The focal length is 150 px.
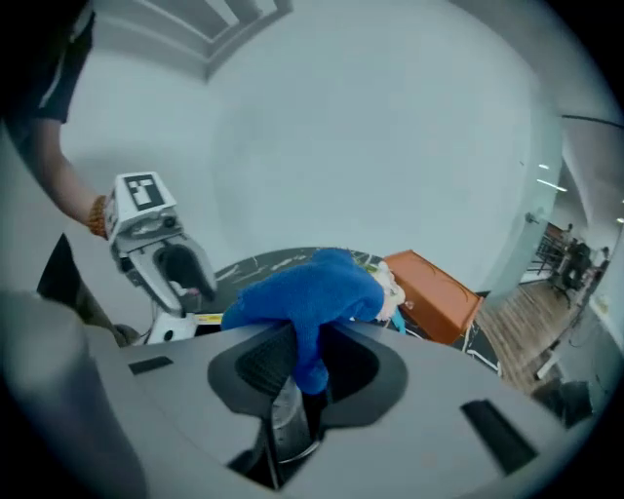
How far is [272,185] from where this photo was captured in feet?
2.409

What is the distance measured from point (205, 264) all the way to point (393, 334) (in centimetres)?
24.0

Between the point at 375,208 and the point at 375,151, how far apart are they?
0.294 m

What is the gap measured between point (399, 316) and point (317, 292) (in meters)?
0.296

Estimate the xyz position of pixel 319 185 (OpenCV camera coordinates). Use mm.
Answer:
(34, -311, 724)

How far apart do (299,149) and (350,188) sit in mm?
325

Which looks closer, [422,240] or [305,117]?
[305,117]

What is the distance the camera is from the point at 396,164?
25.43 inches

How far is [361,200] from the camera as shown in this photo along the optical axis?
0.739 metres

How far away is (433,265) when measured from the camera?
343 millimetres

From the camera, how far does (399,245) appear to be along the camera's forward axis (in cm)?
83.0

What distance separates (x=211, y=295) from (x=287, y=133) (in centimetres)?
78.2

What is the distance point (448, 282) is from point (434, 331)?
135mm

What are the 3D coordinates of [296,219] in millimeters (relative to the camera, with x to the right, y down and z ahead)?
(-87, -145, 799)

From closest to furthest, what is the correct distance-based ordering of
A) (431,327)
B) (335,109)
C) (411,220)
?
(431,327)
(335,109)
(411,220)

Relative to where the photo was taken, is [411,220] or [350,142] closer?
[350,142]

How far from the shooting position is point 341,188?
0.723m

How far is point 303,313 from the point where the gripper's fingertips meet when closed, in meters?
0.014

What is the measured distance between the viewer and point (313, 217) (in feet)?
2.594

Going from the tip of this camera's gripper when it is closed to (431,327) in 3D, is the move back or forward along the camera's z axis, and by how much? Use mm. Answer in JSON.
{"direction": "forward", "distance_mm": 130}

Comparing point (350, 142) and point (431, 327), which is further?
point (350, 142)

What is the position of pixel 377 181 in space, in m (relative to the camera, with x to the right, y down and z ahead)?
(0.338, -0.334, 0.693)

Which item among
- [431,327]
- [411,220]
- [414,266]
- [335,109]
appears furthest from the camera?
[411,220]

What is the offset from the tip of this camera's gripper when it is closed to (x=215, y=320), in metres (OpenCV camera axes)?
(-0.147, 0.065, 0.090)

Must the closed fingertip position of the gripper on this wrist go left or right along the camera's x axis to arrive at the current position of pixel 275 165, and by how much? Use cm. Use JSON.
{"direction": "left", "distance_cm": 18.5}

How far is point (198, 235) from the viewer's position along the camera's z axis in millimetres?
859

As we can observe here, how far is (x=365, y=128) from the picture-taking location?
0.587 meters
